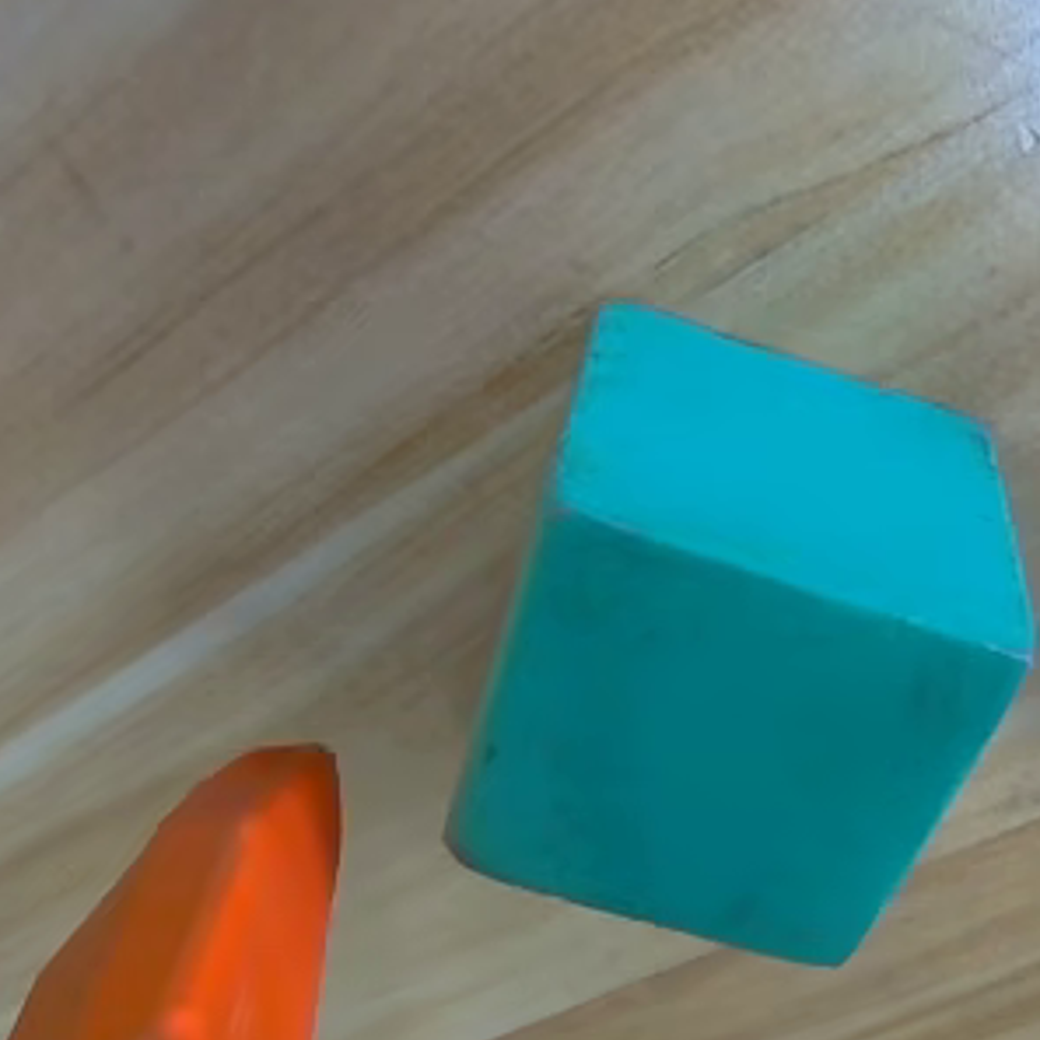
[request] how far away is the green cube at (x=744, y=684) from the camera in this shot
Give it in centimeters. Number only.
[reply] 11.0
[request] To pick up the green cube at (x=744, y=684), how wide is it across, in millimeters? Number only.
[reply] 40
